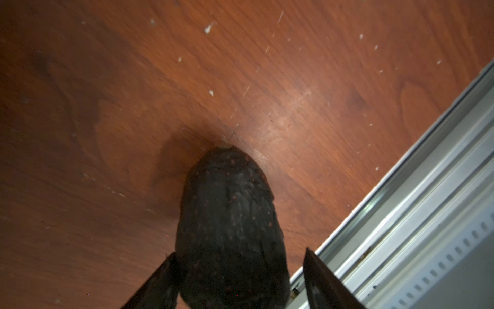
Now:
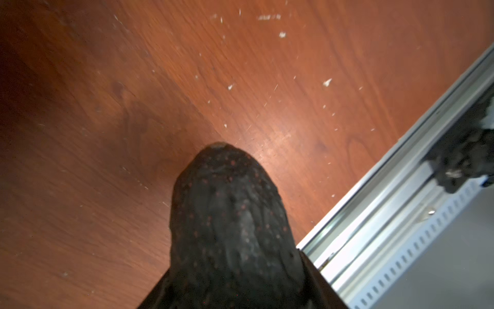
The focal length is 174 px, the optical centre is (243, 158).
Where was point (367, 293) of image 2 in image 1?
[423, 277]
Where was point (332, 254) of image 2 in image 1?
[376, 240]
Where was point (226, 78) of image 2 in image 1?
[199, 14]
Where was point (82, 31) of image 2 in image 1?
out of view
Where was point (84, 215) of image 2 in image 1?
[55, 237]
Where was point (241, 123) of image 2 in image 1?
[235, 86]
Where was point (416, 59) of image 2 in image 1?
out of view
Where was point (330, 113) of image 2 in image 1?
[372, 45]
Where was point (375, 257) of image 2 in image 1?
[434, 237]
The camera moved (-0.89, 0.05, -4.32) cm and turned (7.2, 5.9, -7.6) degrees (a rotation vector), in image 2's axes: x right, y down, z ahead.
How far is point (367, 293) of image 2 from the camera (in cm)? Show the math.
Same point in image 1: (423, 277)
Lens distortion: small, but non-square pixels can throw off triangulation
Estimated depth: about 22.5 cm
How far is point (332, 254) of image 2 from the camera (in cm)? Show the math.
Same point in image 1: (376, 240)
Lens distortion: small, but non-square pixels can throw off triangulation
Estimated depth: about 20.4 cm
